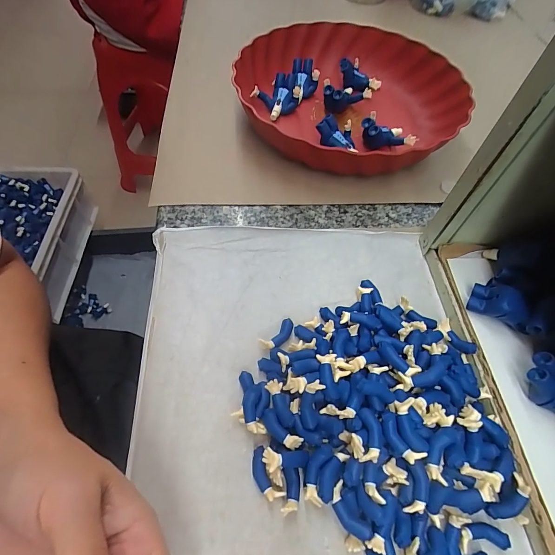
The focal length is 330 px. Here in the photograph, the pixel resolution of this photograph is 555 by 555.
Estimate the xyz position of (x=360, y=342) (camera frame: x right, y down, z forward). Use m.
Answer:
(0.058, 0.046, 0.231)

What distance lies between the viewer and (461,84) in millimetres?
355

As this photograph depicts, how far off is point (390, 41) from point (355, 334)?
0.371 metres

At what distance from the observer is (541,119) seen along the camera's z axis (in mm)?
182

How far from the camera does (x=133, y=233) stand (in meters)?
1.048

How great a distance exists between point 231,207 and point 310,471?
219 mm

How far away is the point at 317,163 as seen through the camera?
314 mm

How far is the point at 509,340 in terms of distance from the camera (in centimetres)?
23.5

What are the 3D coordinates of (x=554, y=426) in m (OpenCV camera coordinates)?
(0.172, 0.093, 0.207)

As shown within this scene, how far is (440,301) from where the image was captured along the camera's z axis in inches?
10.64

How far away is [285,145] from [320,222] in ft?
0.264

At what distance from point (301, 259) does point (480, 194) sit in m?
0.137

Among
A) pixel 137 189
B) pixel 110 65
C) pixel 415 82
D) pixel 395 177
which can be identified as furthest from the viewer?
pixel 137 189

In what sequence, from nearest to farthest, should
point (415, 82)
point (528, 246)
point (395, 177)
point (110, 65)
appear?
point (528, 246), point (395, 177), point (415, 82), point (110, 65)

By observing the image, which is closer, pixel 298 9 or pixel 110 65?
pixel 298 9

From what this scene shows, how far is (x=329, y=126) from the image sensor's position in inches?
13.03

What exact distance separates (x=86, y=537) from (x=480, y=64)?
82.7 centimetres

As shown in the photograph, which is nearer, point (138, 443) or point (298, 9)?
point (138, 443)

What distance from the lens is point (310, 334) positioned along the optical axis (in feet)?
0.790

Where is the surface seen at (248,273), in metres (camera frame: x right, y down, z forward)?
(-0.024, -0.003, 0.275)

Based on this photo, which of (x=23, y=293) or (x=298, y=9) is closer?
(x=23, y=293)

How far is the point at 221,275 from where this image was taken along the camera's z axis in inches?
10.73

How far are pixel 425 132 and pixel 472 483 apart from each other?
34.3 cm
